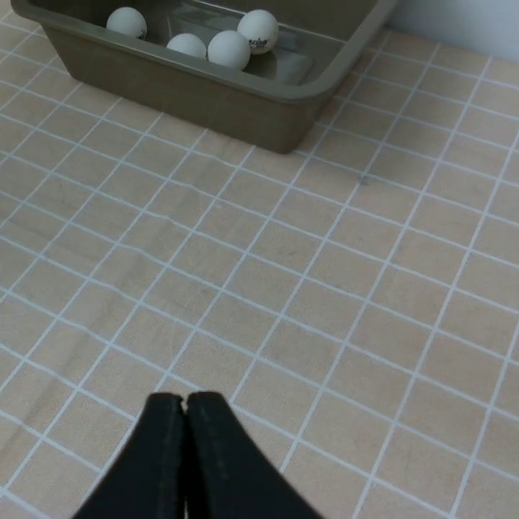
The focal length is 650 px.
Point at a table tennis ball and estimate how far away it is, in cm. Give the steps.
Position in the image: (227, 49)
Endpoints: (210, 42), (250, 54)
Span in pixels = √((250 - 210)² + (54 - 42)²) = 42 px
Physical span ≈ 3.9 cm
Distance from the camera = focal length · physical span / span in pixels = 650 · 3.9 / 42 = 60.4 cm
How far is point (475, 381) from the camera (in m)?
0.427
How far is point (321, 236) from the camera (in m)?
0.507
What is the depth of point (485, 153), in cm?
54.5
